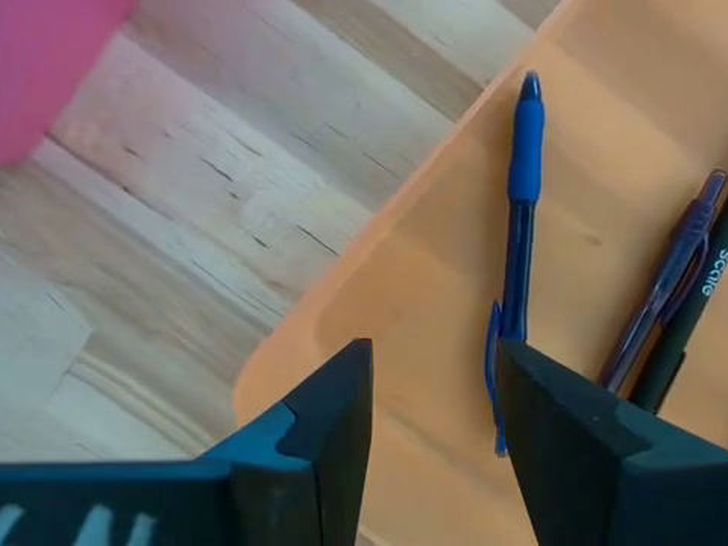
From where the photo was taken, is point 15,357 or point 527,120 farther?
point 15,357

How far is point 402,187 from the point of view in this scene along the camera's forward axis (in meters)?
0.18

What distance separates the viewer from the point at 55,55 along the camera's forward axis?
16.4 centimetres

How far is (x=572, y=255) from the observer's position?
18.6cm

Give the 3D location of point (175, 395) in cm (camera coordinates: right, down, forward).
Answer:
(-7.4, 4.8, 19.7)

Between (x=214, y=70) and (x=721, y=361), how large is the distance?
0.747ft

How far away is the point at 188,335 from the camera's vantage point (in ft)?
0.64

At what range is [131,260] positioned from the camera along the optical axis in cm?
19.1

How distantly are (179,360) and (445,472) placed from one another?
0.12m

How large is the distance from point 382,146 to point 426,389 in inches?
3.77

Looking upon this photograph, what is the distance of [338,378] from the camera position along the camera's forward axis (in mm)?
83

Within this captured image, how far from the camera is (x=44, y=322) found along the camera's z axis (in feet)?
0.64

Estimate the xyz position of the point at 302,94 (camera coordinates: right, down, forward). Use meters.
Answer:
(-0.022, -0.065, 0.182)

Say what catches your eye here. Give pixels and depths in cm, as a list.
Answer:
- orange bin (399,288): 19.0 cm

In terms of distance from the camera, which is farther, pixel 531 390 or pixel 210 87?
pixel 210 87

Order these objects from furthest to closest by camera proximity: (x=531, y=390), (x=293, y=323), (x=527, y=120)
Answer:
(x=293, y=323) > (x=527, y=120) > (x=531, y=390)

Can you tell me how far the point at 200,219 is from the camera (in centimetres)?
18.8

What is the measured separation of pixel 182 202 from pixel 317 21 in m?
0.08
